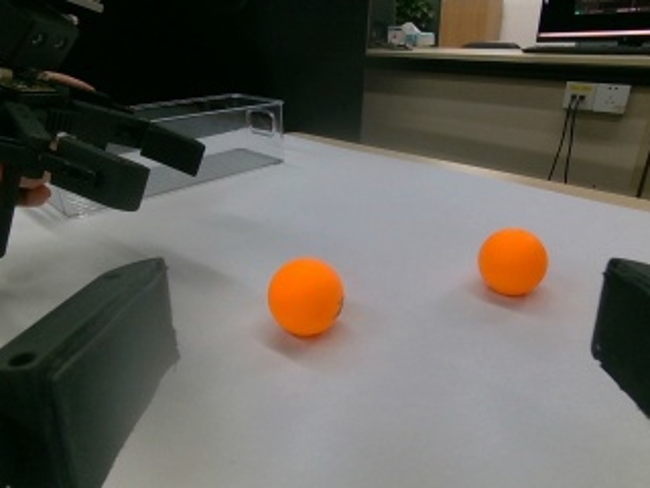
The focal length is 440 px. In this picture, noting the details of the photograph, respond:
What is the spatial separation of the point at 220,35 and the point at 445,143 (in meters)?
1.067

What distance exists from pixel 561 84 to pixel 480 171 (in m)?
1.076

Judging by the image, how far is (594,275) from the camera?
28.3cm

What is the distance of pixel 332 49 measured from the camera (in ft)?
3.788

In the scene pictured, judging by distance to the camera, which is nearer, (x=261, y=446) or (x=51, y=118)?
(x=261, y=446)

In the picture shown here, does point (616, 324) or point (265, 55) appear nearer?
point (616, 324)

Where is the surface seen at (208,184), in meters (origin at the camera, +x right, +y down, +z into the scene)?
(-0.124, -0.064, 0.477)

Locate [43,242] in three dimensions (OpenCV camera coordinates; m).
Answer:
(-0.221, -0.001, 0.354)

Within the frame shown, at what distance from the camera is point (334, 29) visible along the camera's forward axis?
1.139 meters

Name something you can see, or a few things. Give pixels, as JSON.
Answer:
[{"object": "clear plastic bin", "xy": [218, 127]}]

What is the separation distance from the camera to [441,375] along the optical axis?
206mm

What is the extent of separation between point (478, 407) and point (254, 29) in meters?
0.993

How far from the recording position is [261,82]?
1.034 m

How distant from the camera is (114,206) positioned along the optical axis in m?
0.206

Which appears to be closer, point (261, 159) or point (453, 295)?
point (453, 295)

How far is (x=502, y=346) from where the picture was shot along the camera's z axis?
22.3cm

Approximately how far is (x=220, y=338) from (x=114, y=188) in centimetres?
9.2

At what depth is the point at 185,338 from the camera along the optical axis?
239 mm
